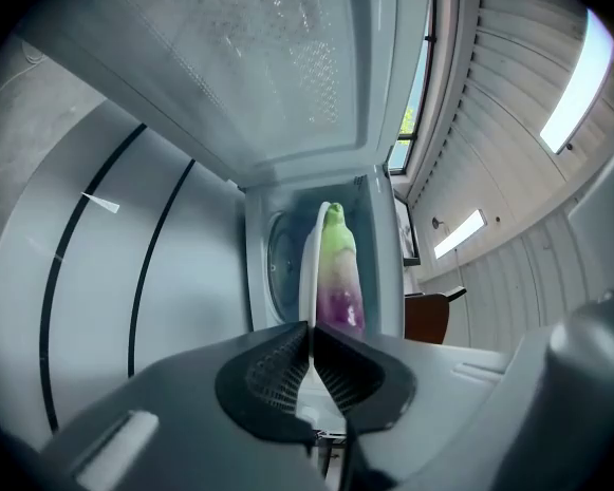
Operator: Depth estimate for the surface at column 452, row 272, please. [centimeters] Number only.
Robot: 214.6
Operator: Distance of the surface at column 364, row 169 from the lens? [centimeters] Number only.
Robot: 19.6
Operator: I want the one farther from the camera, the surface at column 391, row 248 or the surface at column 407, row 143.
Robot: surface at column 407, row 143
Operator: Distance from camera: which is greater, the surface at column 401, row 154 or the surface at column 181, row 302?
Robot: surface at column 401, row 154
Operator: In this picture, how far from the camera is the surface at column 253, row 241? [centimeters] Number only.
Robot: 25.4
Operator: Using depth, how far is the surface at column 391, row 248 from the surface at column 253, row 241? [centimeters] Number only.
Robot: 20.6
